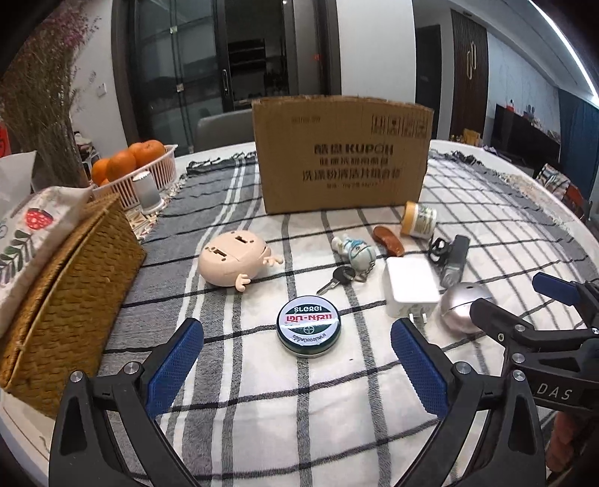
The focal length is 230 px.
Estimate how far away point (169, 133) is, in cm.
135.7
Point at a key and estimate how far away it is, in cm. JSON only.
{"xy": [344, 274], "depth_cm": 21.0}
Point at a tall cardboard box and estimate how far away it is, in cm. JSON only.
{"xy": [327, 153], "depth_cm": 25.4}
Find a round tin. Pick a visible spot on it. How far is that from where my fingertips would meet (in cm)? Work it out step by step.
Where the fingertips would meet: at (296, 314), depth ≈ 13.1 cm
Round tin: at (309, 323), depth ≈ 16.4 cm
Forward = object depth − fingertip depth = 16.4 − 13.1 = 3.3 cm
Right of the fingertips ≈ 0.9 cm
Down from the fingertips ≈ 1.6 cm
Distance = √(forward² + right² + down²) = √(3.3² + 0.9² + 1.6²) = 3.8 cm
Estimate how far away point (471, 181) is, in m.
0.404
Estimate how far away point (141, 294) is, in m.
0.214
